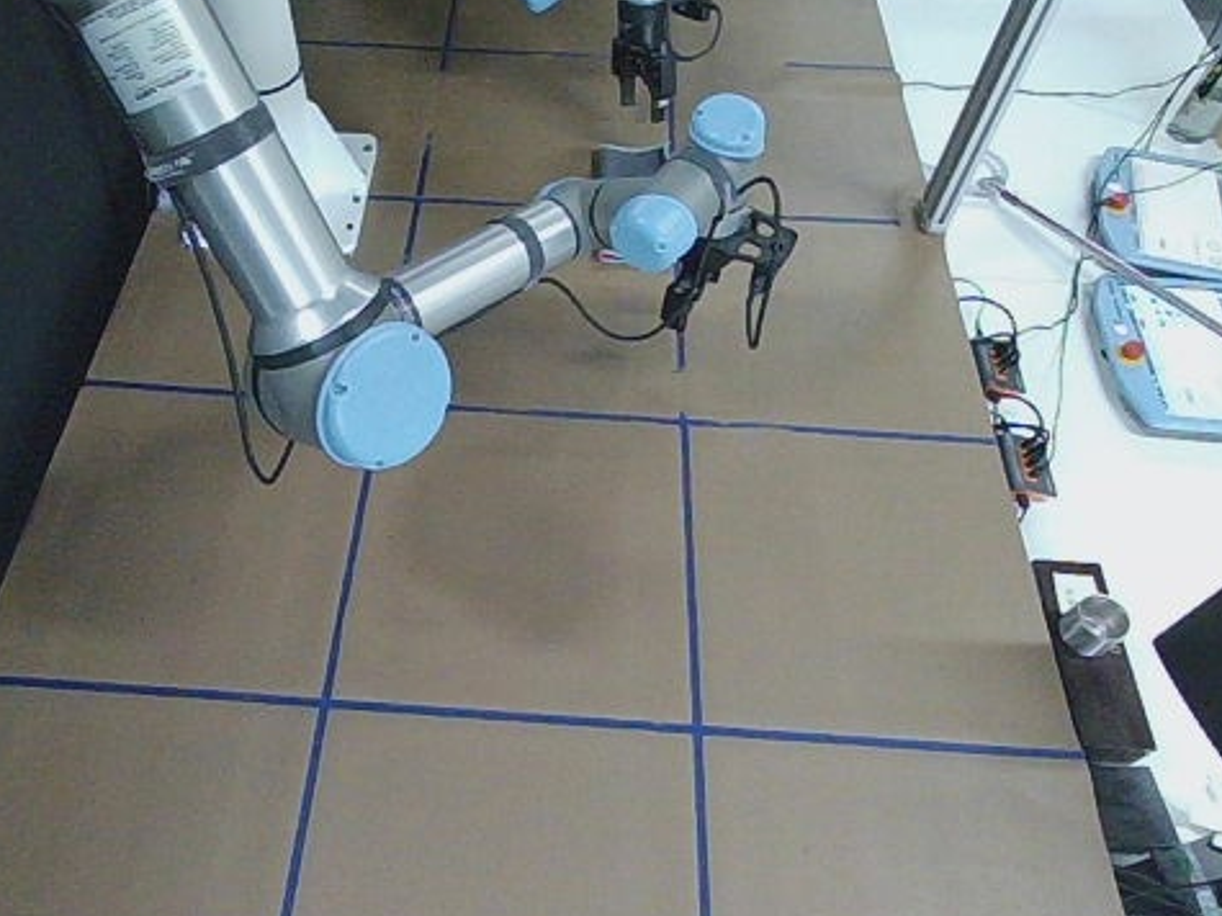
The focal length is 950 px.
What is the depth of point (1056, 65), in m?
1.865
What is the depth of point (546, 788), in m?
0.972
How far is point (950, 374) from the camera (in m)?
1.282
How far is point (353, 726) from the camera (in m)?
1.006
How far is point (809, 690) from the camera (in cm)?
103.0
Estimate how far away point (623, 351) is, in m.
1.301
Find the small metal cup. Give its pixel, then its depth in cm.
(1097, 626), 108.4 cm
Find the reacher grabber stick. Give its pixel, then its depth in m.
(991, 176), 1.649 m
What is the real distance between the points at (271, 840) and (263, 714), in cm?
12.9
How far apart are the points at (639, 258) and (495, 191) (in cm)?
58.9
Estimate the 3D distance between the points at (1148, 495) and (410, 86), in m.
1.297
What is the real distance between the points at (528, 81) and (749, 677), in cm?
110.5
